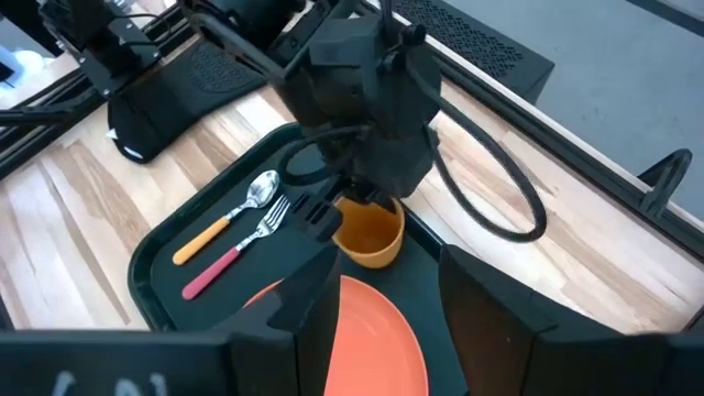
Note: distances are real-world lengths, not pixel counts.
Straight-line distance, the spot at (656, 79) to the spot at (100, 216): 184 cm.
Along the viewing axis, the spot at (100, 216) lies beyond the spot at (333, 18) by 32 cm.
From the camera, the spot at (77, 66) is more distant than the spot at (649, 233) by 26 cm.
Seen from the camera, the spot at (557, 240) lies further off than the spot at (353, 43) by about 23 cm.
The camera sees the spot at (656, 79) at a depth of 137 cm.
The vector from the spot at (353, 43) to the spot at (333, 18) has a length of 5 cm.
